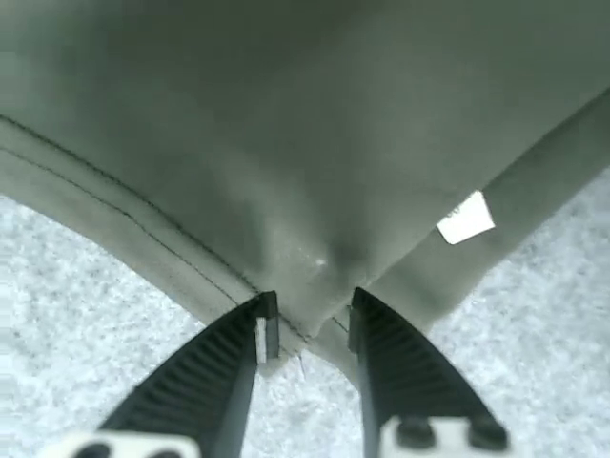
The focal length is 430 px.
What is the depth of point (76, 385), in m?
0.159
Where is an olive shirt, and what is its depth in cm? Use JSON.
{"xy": [286, 143], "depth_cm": 12.5}
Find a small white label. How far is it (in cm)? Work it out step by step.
Position in the image: (465, 217)
Opposite edges: (439, 229), (487, 208)
Apparent size = √((487 − 439)² + (229 − 208)²) = 52 px
Real size ≈ 1.5 cm
Distance = focal length × real size / apparent size = 430 × 1.5 / 52 = 12.4 cm
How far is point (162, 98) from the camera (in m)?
0.120
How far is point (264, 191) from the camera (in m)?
0.130
